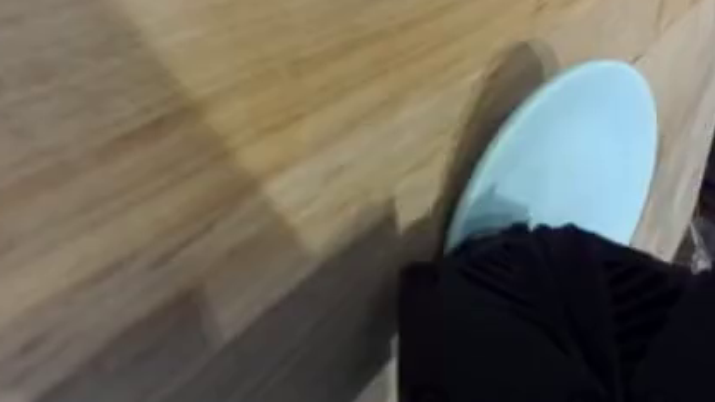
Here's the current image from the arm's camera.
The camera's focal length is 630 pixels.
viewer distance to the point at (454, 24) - 6.2 inches.
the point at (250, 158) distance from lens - 4.2 inches.
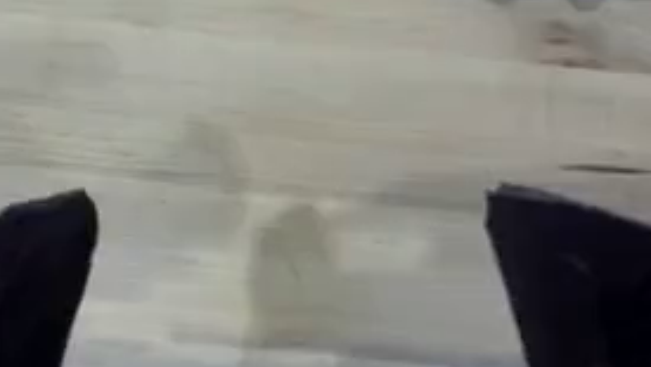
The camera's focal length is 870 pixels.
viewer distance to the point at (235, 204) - 19.8 inches.
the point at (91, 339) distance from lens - 19.5 inches.
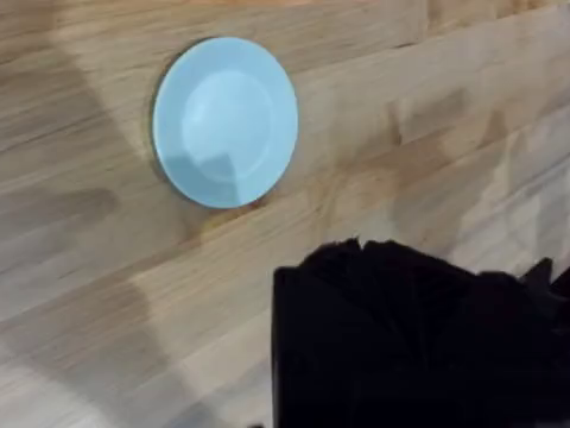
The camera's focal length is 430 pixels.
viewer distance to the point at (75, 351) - 10.8 inches.
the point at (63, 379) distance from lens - 10.7 inches.
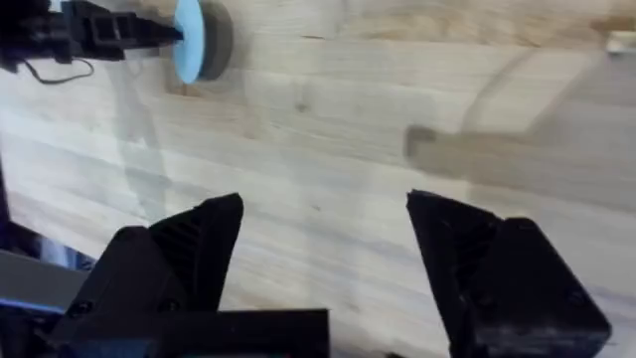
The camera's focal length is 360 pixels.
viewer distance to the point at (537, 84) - 13.4 inches.
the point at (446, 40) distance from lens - 14.5 inches.
